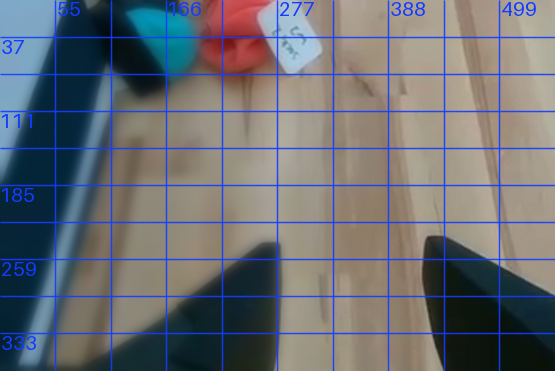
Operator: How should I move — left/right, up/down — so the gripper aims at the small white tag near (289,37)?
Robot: 1.0 in left / 0.9 in up
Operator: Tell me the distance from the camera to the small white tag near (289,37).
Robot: 14.4 in
